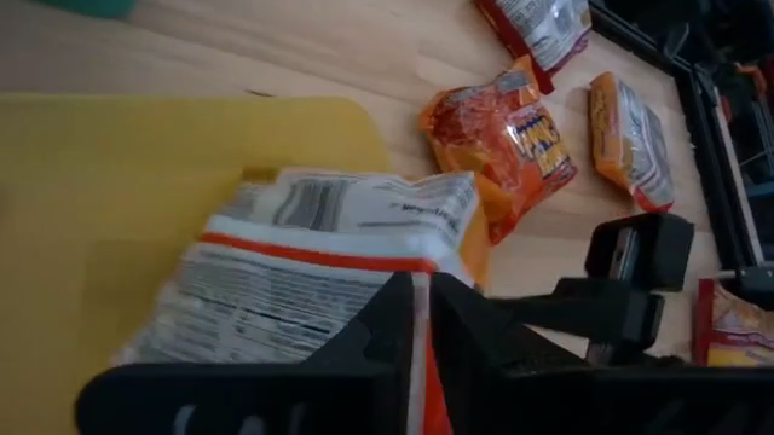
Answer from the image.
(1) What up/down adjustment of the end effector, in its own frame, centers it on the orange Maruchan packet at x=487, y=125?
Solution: up: 2.5 centimeters
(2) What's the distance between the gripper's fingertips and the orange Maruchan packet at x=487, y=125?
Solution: roughly 19.5 centimeters
